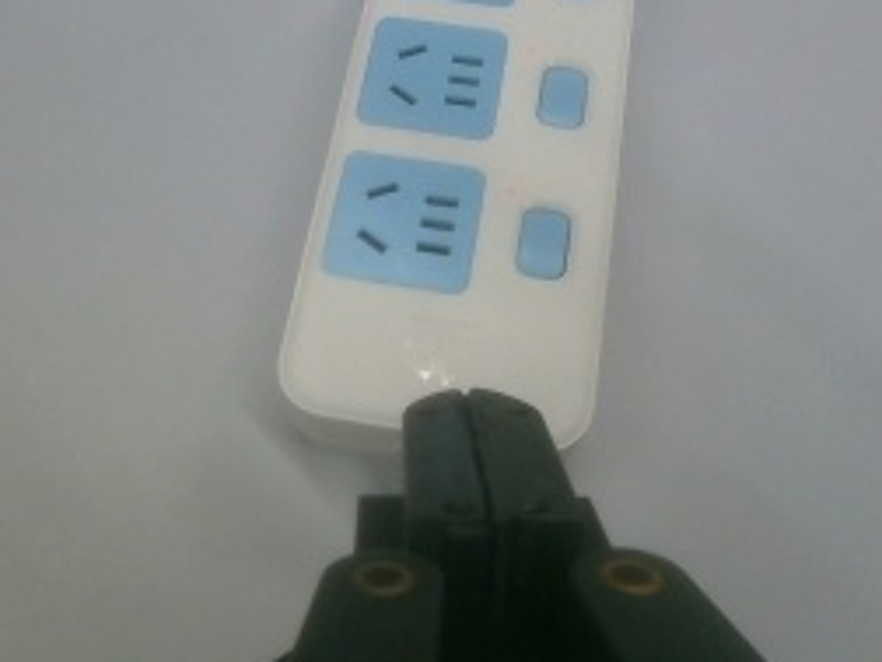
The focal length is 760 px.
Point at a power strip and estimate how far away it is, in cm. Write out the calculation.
Position in the image: (446, 299)
Edge pixels: (321, 197), (610, 227)
Apparent size = √((610 - 321)² + (227 - 197)²) = 291 px
True size ≈ 6.9 cm
Depth = focal length · true size / apparent size = 760 · 6.9 / 291 = 18.0 cm
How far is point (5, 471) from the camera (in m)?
0.191
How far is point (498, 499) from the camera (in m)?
0.085
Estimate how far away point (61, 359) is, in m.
0.200
